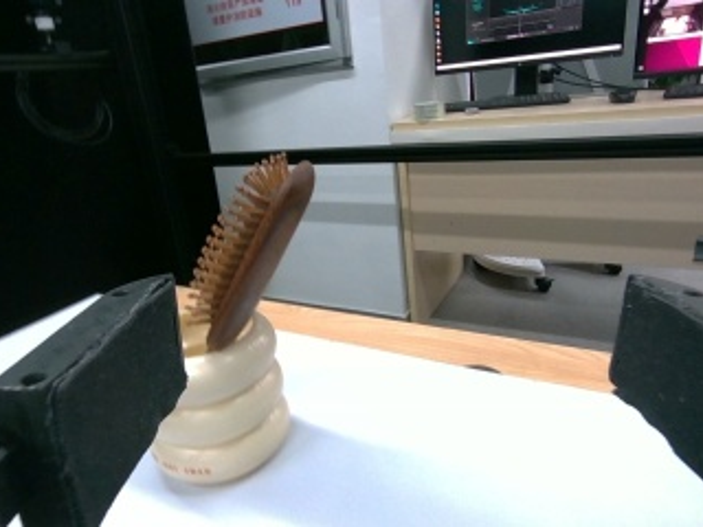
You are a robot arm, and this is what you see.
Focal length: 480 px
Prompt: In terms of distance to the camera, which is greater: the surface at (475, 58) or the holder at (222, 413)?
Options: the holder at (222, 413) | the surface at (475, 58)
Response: the surface at (475, 58)

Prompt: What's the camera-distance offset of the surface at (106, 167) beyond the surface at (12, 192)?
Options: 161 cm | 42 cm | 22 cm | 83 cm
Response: 22 cm

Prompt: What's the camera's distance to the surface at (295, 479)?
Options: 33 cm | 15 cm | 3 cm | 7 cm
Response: 33 cm

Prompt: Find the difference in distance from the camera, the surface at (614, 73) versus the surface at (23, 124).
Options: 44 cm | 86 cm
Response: 44 cm

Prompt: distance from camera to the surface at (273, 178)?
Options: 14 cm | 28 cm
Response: 28 cm

